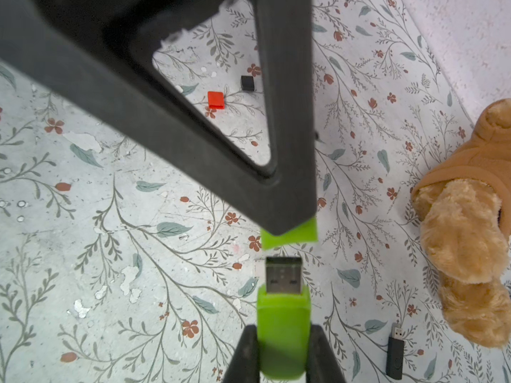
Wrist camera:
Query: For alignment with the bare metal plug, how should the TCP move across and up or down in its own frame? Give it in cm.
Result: left: 0.0 cm, then up: 3.0 cm
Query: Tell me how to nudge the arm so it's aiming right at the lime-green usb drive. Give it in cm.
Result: left: 0.0 cm, then up: 1.2 cm
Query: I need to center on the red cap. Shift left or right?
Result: left
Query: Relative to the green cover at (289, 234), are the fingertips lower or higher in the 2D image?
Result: lower
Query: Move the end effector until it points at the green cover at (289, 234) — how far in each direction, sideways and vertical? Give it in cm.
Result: right: 0.1 cm, then up: 4.9 cm
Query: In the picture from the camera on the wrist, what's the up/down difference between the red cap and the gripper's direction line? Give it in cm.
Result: up: 6.5 cm
